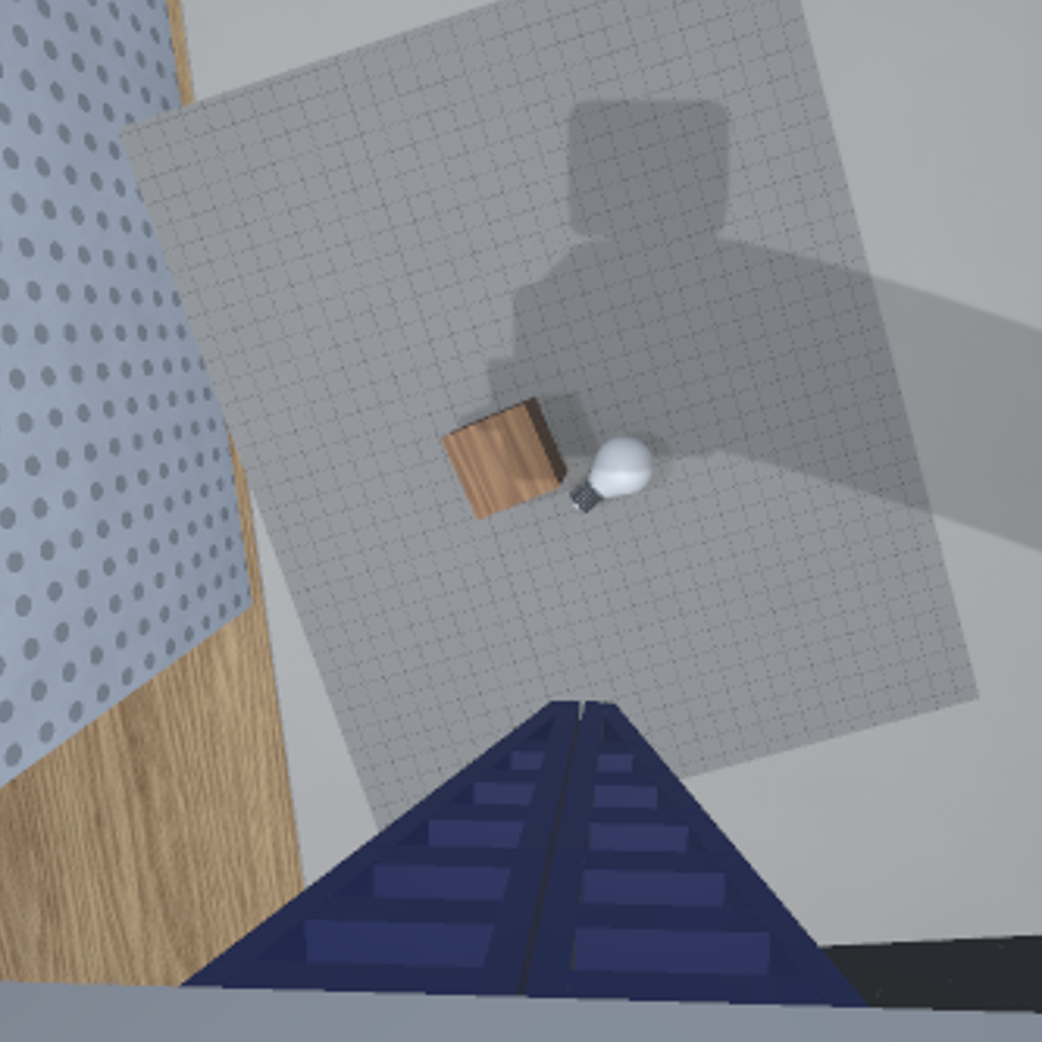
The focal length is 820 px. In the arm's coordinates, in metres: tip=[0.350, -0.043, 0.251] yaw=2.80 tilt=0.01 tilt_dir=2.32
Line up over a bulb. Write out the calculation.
Bulb: pixel (614, 474)
Spot straight below the gripper: (616, 483)
Gap right in the image ≈ -0.001 m
Gap up in the image ≈ 0.004 m
Image right, in the arm's axes = (cos(yaw), sin(yaw)) = (cos(2.80), sin(2.80)) = (-0.942, 0.335)
Image up, in the arm's axes = (-sin(yaw), cos(yaw)) = (-0.335, -0.942)
Move = gap right * image right + gap up * image up = -0.001 * (-0.942, 0.335) + 0.004 * (-0.335, -0.942) = (0.000, -0.004) m
New position = tip + move = (0.350, -0.043) + (0.000, -0.004) = (0.350, -0.047) m
Length of the move = sqrt(0.000^2 + (-0.004)^2) = 0.004 m
Lined up already (within 0.02 m)? 0.004 < 0.02, so yes
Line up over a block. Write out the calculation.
Block: pixel (505, 458)
Spot straight below the gripper: (616, 483)
Gap right in the image ≈ -0.046 m
Gap up in the image ≈ 0.012 m
Image right, in the arm's axes = (cos(yaw), sin(yaw)) = (cos(2.80), sin(2.80)) = (-0.942, 0.335)
Image up, in the arm's axes = (-sin(yaw), cos(yaw)) = (-0.335, -0.942)
Move = gap right * image right + gap up * image up = -0.046 * (-0.942, 0.335) + 0.012 * (-0.335, -0.942) = (0.039, -0.027) m
New position = tip + move = (0.350, -0.043) + (0.039, -0.027) = (0.389, -0.070) m
Length of the move = sqrt(0.039^2 + (-0.027)^2) = 0.047 m
Lined up already (within 0.02 m)? 0.047 >= 0.02, so no
